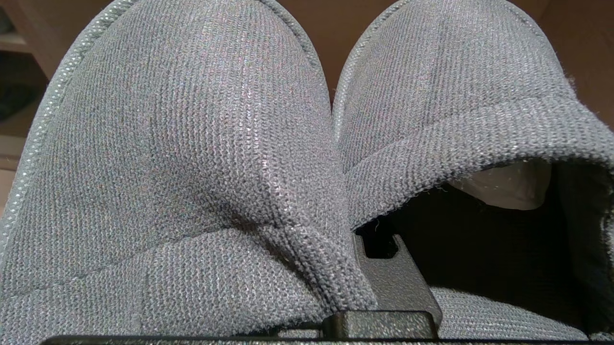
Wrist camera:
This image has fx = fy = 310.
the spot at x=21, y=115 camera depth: 98 centimeters.
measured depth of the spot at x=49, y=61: 63 centimeters.
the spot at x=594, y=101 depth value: 68 centimeters.
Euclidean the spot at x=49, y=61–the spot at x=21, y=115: 52 centimeters.
